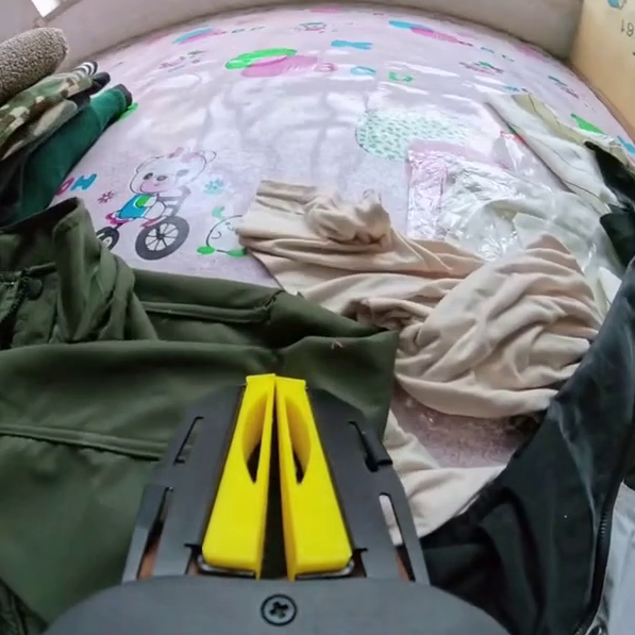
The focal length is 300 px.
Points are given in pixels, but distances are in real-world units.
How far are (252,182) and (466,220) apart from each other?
24.1 centimetres

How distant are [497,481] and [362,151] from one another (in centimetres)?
38.0

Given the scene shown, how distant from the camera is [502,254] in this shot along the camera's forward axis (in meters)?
0.26

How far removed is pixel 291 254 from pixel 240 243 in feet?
0.19

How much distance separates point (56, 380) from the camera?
17.1 cm

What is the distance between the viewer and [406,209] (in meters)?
0.31

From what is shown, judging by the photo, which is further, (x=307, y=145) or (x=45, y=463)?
(x=307, y=145)

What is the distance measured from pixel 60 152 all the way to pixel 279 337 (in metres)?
0.55

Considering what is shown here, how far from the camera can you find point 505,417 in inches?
8.04

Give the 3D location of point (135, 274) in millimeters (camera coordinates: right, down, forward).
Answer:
(-172, -48, 254)

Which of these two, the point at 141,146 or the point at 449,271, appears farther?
the point at 141,146

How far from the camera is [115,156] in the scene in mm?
416

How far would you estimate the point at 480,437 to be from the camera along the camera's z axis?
19.9cm

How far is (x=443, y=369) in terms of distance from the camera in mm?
196

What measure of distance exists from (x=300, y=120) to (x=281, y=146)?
0.249ft

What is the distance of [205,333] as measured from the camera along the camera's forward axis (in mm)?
225

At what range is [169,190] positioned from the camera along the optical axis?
1.142 feet

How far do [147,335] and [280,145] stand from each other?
30.9cm

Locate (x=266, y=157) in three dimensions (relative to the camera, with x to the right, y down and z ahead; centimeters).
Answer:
(-6.0, -21.1, 36.4)

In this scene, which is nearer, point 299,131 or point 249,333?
point 249,333

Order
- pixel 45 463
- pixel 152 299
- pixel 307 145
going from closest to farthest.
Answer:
pixel 45 463, pixel 152 299, pixel 307 145

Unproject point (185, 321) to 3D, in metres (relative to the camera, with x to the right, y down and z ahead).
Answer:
(-0.109, 0.001, 0.232)

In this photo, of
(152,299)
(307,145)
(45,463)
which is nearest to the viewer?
(45,463)
